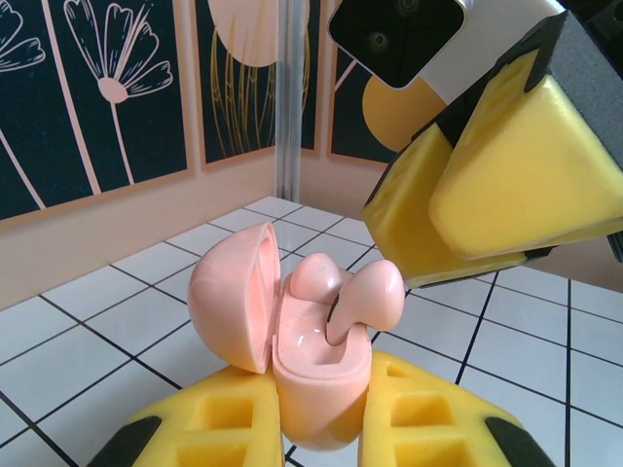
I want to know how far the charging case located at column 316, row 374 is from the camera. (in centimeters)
7.0 cm
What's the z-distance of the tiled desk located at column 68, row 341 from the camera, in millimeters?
427 mm
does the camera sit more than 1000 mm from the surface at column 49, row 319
no
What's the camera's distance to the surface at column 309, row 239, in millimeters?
689 mm
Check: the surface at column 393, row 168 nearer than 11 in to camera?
yes
